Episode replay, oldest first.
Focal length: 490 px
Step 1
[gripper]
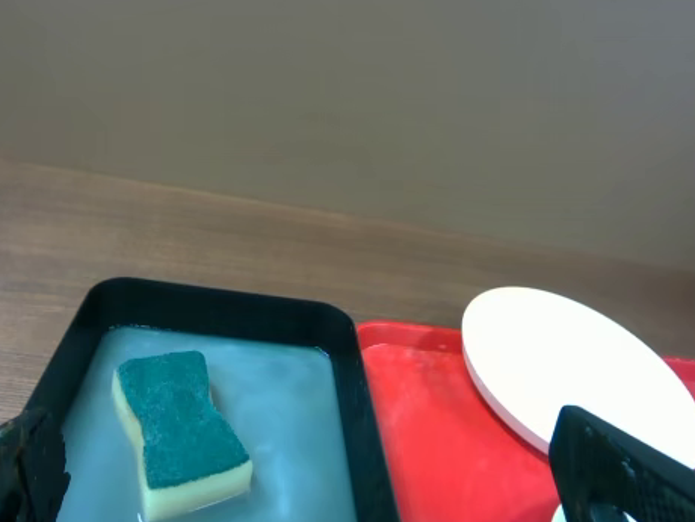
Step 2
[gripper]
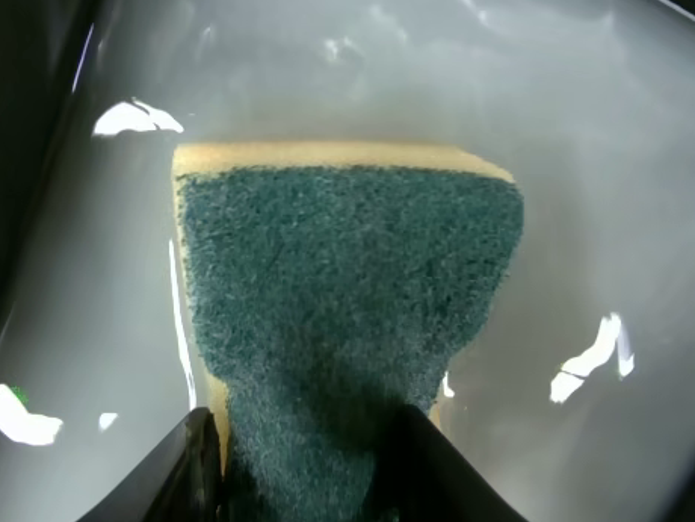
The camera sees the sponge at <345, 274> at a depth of 7.7 cm.
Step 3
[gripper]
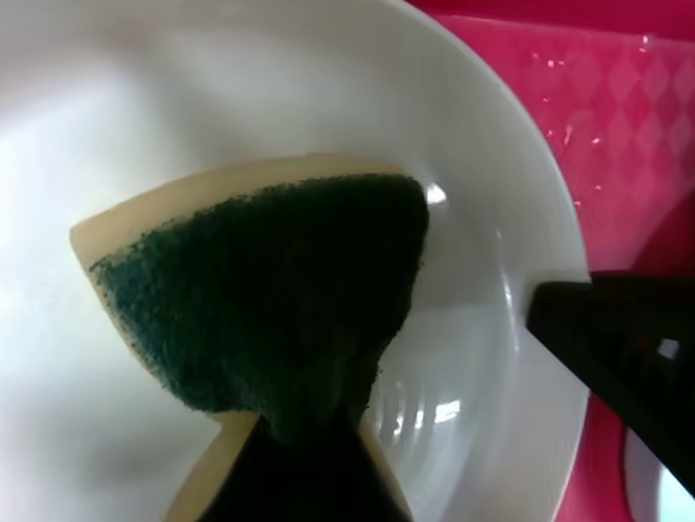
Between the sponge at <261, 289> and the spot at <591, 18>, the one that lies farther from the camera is the spot at <591, 18>.
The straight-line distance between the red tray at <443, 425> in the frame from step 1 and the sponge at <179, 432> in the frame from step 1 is 18.6 cm.
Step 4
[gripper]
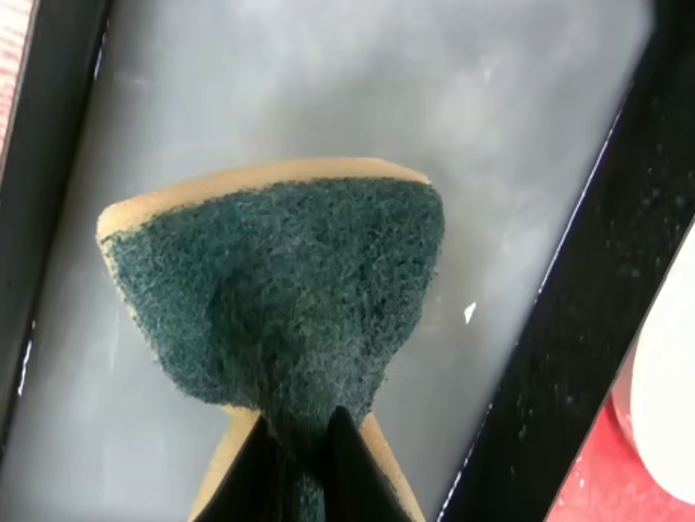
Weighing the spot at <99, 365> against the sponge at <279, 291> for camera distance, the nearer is the sponge at <279, 291>.
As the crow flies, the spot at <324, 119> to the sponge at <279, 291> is 9.0 cm.
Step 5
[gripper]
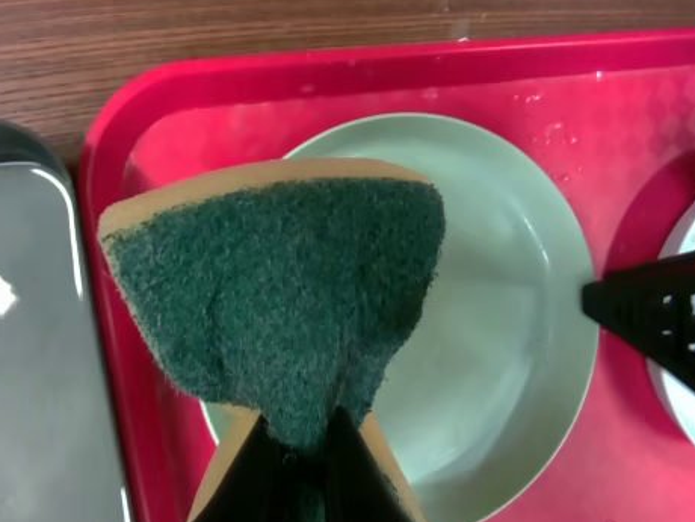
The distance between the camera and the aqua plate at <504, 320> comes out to 24.7 cm.
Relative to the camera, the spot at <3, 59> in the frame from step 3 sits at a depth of 6.9 cm.
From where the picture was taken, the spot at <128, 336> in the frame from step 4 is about 14.9 cm away.
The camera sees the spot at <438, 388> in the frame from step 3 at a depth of 13.3 cm.
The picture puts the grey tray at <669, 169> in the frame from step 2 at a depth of 11.6 cm.
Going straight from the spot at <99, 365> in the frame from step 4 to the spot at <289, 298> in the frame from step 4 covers 10.2 cm.
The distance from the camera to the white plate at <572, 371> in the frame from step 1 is 43.6 cm.
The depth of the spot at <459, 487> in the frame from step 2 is 6.5 cm.
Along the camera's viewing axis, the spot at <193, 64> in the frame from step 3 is 8.7 cm out.
